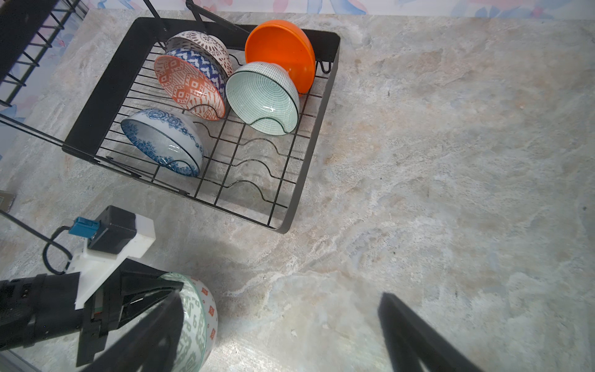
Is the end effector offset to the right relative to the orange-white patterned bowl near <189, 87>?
Yep
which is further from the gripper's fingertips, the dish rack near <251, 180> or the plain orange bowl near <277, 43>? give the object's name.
The plain orange bowl
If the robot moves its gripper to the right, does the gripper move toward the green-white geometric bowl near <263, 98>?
Nope
